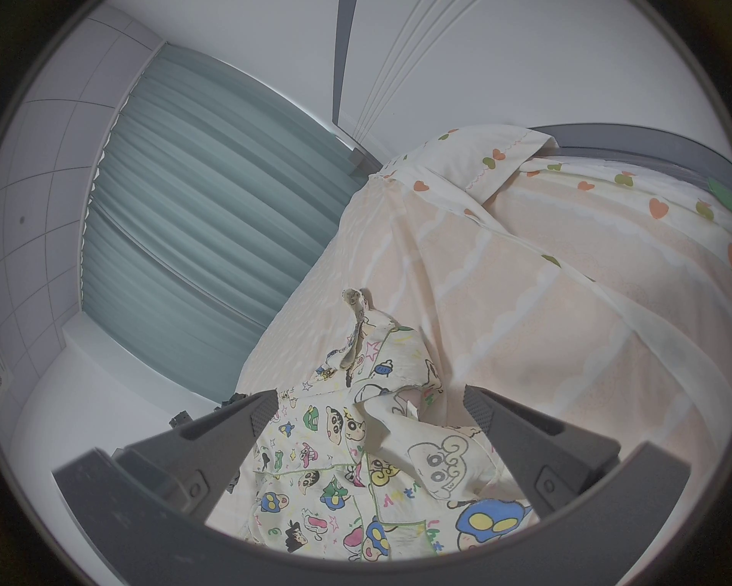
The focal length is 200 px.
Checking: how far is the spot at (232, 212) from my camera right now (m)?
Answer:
1.303 metres
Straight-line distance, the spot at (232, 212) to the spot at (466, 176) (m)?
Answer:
1.652 metres
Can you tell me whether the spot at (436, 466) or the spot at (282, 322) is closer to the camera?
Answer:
the spot at (436, 466)
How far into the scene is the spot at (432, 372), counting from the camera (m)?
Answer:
0.168 metres
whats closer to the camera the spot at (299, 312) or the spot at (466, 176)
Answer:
the spot at (466, 176)
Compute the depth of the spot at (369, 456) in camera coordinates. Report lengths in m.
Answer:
0.153 metres
